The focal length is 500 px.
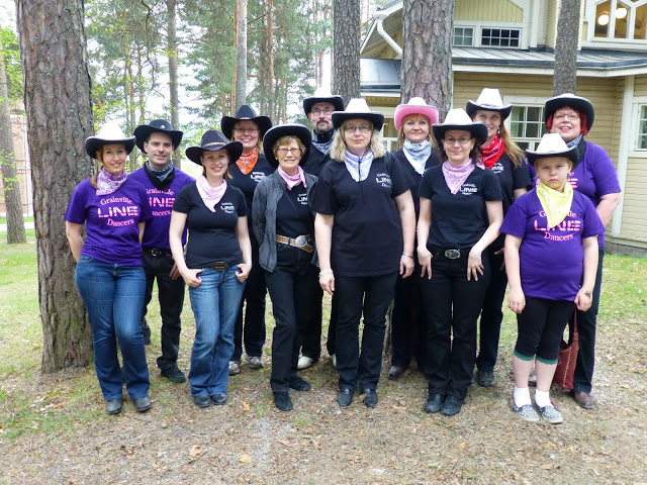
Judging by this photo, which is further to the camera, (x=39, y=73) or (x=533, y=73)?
(x=533, y=73)

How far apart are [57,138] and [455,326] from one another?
3723 millimetres

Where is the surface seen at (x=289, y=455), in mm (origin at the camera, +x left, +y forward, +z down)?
(236, 3512, 1484)

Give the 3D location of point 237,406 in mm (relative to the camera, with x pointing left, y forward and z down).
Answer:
(714, 4156, 1356)

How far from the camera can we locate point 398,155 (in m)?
4.39

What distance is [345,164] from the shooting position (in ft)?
12.9

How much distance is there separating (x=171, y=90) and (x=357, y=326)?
16.3 metres

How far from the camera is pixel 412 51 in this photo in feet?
16.4

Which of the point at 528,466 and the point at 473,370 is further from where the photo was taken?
the point at 473,370

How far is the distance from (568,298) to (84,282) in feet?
12.0

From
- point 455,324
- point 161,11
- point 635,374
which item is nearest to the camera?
point 455,324

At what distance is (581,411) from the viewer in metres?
4.07

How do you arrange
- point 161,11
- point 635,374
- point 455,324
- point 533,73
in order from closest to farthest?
point 455,324
point 635,374
point 533,73
point 161,11

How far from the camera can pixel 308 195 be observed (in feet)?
13.4

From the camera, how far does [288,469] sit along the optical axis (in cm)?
336

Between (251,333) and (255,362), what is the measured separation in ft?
0.91

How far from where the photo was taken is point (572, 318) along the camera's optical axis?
4.11 meters

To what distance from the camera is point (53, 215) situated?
175 inches

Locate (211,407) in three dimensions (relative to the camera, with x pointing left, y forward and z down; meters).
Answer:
(0.92, 4.15, 1.36)

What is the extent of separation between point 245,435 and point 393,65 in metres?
13.3

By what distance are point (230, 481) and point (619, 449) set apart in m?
2.71

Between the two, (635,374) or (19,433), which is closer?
(19,433)

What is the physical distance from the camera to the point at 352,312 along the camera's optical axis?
4035 mm
